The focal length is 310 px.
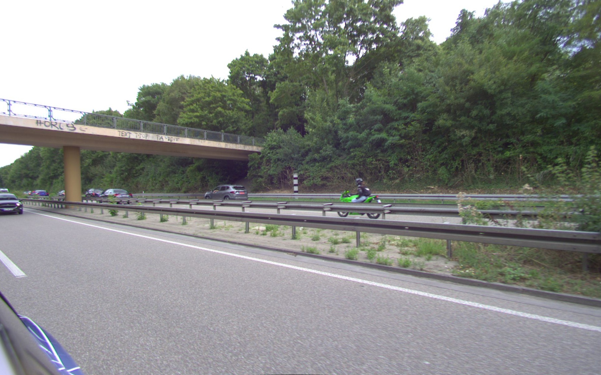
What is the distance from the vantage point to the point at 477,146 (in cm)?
2034

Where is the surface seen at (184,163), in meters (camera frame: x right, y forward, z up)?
(-19.71, 55.19, 3.93)

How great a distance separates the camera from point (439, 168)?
22032 mm

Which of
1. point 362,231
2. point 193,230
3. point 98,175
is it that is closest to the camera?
point 362,231

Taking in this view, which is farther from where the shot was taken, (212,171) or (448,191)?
(212,171)

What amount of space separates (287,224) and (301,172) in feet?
69.6

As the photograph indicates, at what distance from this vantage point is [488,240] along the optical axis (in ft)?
20.0

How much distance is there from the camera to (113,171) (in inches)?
2653

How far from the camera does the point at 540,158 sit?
20392mm

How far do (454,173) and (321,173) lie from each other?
1120cm

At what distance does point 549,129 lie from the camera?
1958 centimetres

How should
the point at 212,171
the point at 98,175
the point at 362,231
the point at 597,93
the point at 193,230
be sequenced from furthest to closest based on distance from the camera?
the point at 98,175
the point at 212,171
the point at 597,93
the point at 193,230
the point at 362,231

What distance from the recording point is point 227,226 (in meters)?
10.7

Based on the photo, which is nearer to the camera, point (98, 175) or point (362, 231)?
point (362, 231)

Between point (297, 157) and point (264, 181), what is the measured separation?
14.9 ft

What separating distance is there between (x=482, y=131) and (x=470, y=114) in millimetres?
1504

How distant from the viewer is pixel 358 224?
6.93m

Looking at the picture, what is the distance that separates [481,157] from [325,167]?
12.6 m

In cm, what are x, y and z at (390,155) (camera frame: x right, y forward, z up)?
(749, 2466, 238)

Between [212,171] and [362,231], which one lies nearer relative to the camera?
[362,231]

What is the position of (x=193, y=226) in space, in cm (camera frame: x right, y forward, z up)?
(-359, 1100, -138)

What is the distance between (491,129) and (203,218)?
18.7 meters

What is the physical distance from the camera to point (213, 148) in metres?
33.7
